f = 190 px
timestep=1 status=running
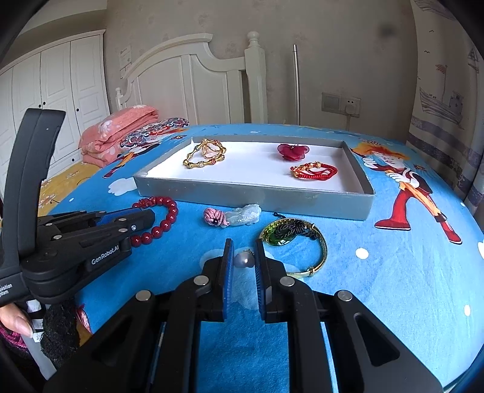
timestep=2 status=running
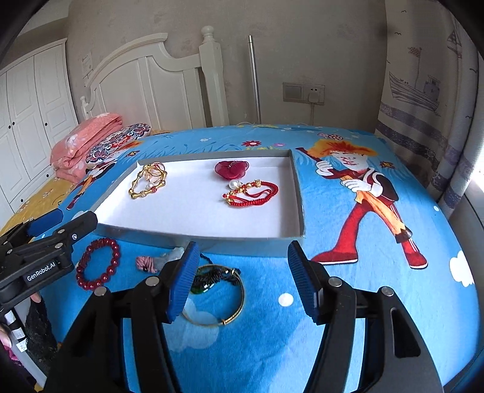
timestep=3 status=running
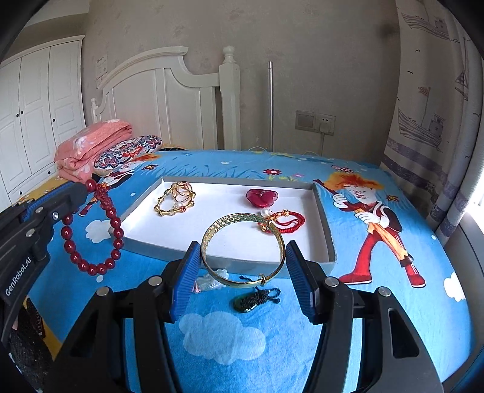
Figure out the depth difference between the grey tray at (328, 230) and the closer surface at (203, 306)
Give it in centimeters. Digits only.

4.5

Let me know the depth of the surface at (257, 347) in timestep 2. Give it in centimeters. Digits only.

10.7

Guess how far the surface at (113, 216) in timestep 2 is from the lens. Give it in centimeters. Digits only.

23.8

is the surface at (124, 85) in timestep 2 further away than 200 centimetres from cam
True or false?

false

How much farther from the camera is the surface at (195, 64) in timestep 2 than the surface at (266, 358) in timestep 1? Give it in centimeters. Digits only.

57.9

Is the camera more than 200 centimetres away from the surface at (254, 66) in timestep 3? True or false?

false

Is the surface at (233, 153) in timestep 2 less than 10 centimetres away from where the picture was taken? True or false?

false

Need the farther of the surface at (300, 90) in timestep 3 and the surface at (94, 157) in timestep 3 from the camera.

surface at (94, 157) in timestep 3

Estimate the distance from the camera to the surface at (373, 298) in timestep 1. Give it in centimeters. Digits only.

9.6

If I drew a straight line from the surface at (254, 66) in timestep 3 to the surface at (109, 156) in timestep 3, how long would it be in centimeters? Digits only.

76.4

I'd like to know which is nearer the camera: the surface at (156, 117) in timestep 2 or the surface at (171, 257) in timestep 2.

surface at (171, 257) in timestep 2

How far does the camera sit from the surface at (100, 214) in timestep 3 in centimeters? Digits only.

29.4

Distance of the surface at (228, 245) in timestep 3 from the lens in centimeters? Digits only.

23.1

